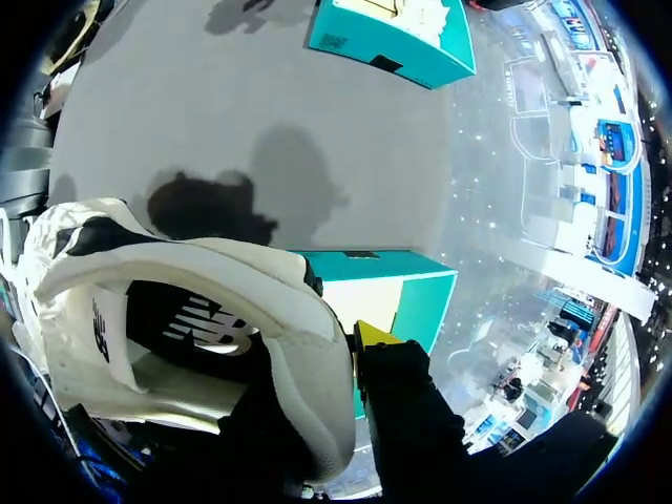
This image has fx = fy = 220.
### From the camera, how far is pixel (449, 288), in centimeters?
About 36.7 centimeters.

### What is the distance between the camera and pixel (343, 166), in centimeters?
38.6 centimeters, roughly.

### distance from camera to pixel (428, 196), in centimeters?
46.9 centimeters, roughly.

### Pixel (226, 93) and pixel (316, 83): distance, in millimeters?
About 162 millimeters apart.

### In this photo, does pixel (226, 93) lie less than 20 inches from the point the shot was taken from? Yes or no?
yes

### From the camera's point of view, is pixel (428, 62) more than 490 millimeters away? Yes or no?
no

